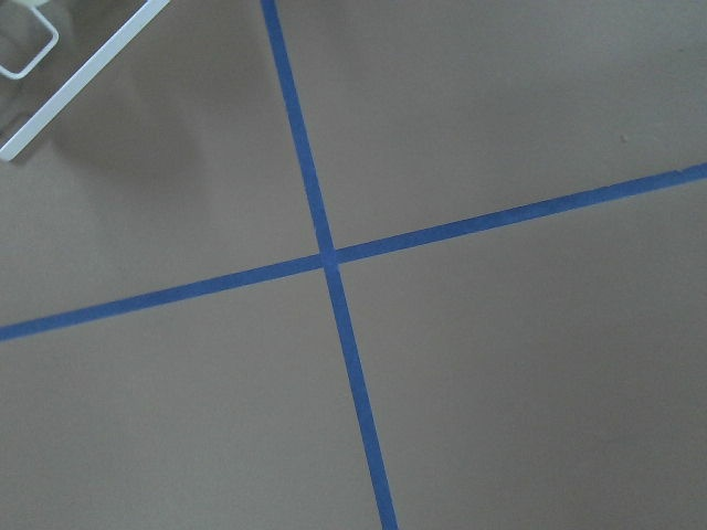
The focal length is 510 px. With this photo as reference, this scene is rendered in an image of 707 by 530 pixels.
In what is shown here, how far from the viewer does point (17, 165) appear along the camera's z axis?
35.8 centimetres

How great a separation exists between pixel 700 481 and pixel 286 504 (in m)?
0.262

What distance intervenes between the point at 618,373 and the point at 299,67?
0.289 metres

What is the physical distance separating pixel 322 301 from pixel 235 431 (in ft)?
0.336

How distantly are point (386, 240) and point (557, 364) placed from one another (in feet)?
0.445

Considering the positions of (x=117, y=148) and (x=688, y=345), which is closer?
(x=688, y=345)

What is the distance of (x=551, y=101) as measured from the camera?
0.337 metres

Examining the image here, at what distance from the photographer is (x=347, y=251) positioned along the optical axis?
34.0 cm

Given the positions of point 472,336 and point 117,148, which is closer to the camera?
point 472,336

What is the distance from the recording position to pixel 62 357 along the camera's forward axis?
0.349m

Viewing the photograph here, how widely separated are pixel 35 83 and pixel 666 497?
0.503 metres

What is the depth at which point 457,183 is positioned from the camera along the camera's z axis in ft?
1.110

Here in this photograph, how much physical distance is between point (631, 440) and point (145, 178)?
36.2 cm

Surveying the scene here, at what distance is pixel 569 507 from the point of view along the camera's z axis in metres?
0.324

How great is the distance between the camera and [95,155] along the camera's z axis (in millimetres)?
355

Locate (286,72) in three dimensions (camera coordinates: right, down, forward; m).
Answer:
(-0.046, -0.133, 0.349)

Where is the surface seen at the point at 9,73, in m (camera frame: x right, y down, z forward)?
(-0.240, -0.136, 0.355)

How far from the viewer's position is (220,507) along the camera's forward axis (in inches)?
13.29

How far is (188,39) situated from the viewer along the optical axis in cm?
35.5

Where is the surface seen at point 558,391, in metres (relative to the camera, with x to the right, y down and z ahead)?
(0.130, 0.079, 0.328)
